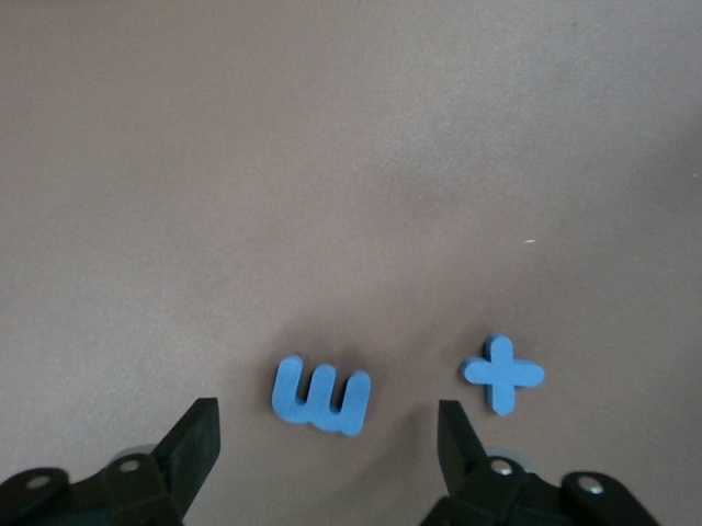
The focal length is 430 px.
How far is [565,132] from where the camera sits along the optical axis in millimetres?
167

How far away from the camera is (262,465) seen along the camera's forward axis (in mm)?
171

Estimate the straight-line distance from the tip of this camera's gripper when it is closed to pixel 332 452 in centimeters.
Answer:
1.4

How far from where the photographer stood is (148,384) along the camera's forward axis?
172 millimetres

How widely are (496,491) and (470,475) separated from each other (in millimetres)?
10

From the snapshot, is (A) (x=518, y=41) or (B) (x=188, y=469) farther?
(A) (x=518, y=41)

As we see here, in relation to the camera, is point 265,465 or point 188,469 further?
point 265,465

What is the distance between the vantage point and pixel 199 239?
0.560ft

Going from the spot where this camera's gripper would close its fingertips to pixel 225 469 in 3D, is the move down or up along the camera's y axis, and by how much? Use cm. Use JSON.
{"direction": "down", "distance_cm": 2.0}

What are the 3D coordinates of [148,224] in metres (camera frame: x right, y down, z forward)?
(-0.083, -0.018, 0.171)

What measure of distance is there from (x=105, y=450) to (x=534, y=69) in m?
0.231

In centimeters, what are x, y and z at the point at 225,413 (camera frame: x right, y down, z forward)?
(-5.2, 5.9, 17.1)

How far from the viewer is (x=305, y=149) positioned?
0.555 feet

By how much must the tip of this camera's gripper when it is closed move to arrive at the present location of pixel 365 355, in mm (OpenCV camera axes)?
(15, -27, 5)

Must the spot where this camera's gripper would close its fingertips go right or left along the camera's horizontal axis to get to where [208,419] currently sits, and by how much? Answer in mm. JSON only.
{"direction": "left", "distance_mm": 39}

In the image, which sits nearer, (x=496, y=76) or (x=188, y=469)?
(x=188, y=469)

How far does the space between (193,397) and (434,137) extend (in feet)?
0.467

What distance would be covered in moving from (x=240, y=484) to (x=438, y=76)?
18.2 centimetres

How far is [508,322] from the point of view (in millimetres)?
168

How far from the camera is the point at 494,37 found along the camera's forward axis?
167mm

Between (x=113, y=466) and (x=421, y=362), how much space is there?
0.356ft

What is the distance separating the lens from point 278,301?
170 millimetres

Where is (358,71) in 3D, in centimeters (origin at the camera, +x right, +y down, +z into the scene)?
(0.1, -7.8, 16.8)

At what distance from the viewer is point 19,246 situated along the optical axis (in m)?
0.173

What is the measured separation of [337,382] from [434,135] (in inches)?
4.17
